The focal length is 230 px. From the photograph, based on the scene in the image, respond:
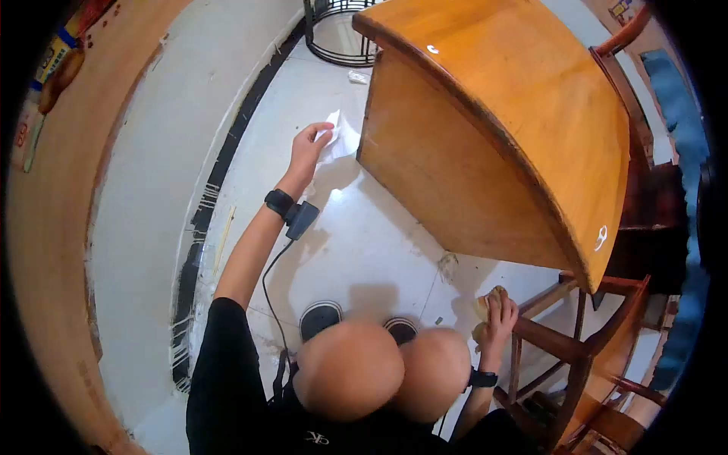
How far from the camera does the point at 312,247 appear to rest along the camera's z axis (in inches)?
24.29

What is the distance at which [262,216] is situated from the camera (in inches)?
13.93

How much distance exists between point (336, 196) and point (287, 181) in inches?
9.98

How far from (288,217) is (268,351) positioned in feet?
1.605

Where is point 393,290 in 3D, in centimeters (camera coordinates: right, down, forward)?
(9.1, 21.1, 63.2)

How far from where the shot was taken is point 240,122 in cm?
58.5

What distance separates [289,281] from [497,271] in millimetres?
642

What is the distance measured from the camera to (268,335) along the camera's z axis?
593 millimetres

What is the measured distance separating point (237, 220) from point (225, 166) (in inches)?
6.62

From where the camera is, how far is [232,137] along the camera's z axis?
57.5 cm

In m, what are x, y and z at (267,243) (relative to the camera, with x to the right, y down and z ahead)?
(-0.153, 0.045, 0.357)

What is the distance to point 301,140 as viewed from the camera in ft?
1.334

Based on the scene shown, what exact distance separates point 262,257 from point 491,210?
0.357 metres

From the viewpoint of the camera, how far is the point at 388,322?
59.8 cm

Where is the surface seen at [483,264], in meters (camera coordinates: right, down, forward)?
(0.379, 0.149, 0.641)

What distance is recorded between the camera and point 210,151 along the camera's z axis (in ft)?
1.630

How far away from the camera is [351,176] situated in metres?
0.641
